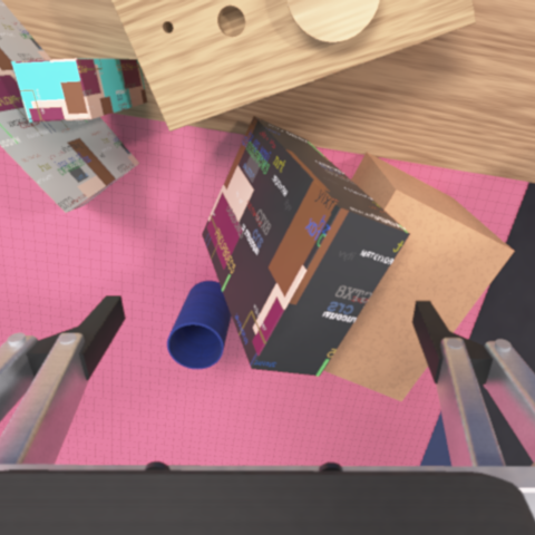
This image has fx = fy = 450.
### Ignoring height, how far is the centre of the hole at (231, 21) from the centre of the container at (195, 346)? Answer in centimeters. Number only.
22

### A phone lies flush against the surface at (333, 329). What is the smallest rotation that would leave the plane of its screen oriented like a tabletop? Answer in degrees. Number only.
22

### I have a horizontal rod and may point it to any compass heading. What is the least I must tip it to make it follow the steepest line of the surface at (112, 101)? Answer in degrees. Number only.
90

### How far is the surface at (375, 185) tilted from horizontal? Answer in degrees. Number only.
90

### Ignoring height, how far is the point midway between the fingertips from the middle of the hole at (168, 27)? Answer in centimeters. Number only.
12

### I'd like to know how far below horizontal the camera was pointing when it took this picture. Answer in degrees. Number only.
65

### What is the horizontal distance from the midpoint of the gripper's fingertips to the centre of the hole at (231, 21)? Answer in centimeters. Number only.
11

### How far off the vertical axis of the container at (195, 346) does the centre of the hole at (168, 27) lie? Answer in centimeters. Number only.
21

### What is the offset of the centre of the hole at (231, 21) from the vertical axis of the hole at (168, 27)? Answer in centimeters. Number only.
4

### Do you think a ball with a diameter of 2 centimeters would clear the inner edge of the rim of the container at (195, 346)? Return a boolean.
true

